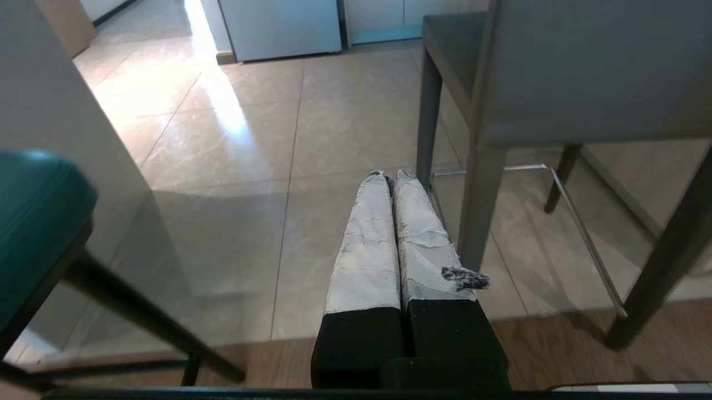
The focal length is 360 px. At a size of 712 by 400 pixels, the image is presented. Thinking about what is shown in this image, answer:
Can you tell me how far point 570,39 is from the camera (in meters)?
0.357

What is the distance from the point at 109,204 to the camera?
110.6 centimetres

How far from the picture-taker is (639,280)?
67.2 cm

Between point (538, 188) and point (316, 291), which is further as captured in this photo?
point (538, 188)

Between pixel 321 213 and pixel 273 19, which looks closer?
pixel 321 213

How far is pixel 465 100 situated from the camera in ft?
1.568

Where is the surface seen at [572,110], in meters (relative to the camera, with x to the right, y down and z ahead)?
(0.246, -0.107, 0.412)

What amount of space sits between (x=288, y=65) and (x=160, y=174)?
104.7cm

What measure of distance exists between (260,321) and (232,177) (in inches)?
25.24

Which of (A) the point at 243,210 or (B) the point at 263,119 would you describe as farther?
(B) the point at 263,119

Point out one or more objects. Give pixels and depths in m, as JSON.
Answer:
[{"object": "teal stool", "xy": [38, 222], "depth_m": 0.333}, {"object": "floor tiles", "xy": [222, 105], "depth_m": 1.803}]

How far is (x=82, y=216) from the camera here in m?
0.381

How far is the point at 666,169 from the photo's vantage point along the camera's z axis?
87.5 cm

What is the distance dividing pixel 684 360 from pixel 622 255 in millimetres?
285

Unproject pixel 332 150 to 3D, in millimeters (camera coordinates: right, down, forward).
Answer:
(-101, -216, 1447)

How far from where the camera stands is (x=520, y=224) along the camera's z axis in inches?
42.71

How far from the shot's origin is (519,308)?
0.886 m

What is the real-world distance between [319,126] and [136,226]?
807mm
